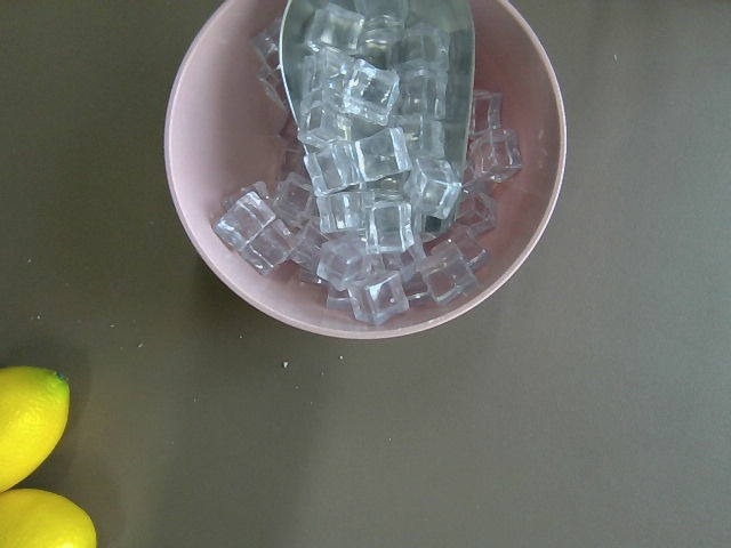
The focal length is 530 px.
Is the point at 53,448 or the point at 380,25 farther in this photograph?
the point at 53,448

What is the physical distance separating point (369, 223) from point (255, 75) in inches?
4.75

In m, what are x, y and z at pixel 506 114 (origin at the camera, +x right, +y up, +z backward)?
(0.081, 0.091, -0.306)

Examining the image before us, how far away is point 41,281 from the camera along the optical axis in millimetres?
361

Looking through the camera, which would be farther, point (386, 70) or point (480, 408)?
point (480, 408)

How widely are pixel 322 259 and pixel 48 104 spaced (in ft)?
0.801

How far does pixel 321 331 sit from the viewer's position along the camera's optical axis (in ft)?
0.840

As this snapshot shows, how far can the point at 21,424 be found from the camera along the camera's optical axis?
0.305 meters

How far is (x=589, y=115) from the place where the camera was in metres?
0.357

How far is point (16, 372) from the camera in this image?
1.054ft

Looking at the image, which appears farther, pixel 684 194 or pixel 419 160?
pixel 684 194

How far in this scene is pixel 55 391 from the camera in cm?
32.5

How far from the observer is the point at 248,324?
1.166 feet

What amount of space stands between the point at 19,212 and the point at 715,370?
48.0 centimetres

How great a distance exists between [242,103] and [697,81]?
0.302 m

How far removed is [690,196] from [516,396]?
0.581 ft

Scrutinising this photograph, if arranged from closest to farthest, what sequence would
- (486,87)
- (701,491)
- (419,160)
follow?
(419,160), (486,87), (701,491)

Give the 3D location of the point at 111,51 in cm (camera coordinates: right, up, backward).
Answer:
(-18.0, 15.5, -37.1)

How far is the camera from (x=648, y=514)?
0.339 metres

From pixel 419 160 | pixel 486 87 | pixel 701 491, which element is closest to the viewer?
pixel 419 160

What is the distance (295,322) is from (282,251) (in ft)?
0.186

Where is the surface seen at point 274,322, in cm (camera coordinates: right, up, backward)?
(-6.2, -3.4, -35.5)

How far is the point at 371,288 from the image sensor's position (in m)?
0.273
